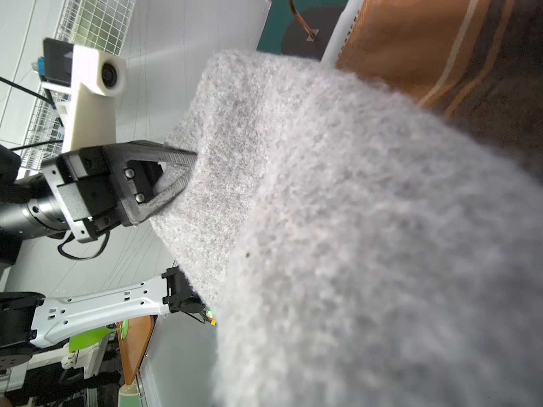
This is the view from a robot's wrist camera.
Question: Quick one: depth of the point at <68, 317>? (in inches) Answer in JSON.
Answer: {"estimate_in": 15.5}

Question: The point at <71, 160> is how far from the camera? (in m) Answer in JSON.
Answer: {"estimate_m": 0.175}

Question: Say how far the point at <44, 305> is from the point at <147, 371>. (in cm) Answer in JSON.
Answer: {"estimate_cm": 47.7}

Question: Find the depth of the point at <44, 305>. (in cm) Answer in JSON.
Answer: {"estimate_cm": 39.0}

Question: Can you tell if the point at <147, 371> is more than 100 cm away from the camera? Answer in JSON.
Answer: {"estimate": false}

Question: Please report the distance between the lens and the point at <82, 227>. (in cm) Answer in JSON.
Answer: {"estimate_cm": 17.9}

